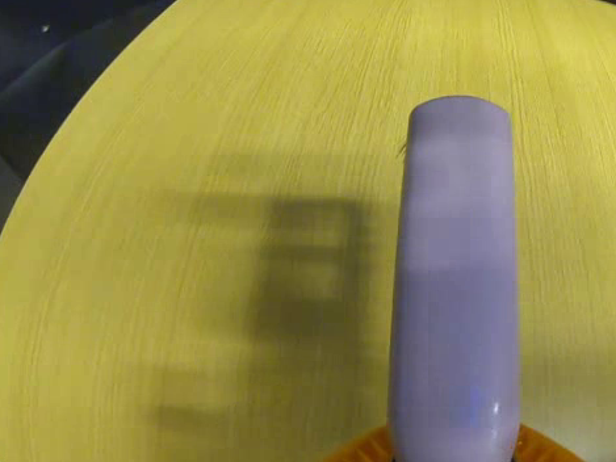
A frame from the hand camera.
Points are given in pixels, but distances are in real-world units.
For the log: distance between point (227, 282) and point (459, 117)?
7.3in.
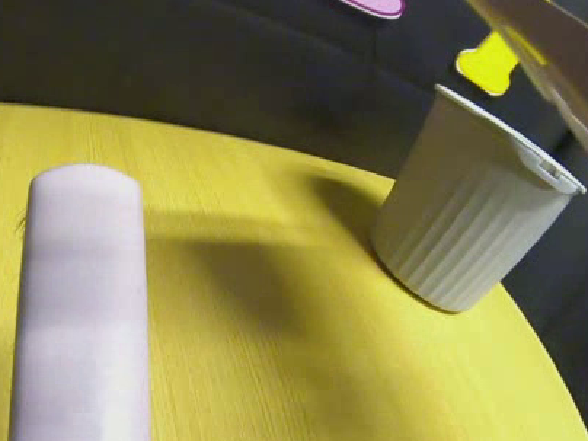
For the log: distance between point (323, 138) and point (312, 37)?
8.2in.
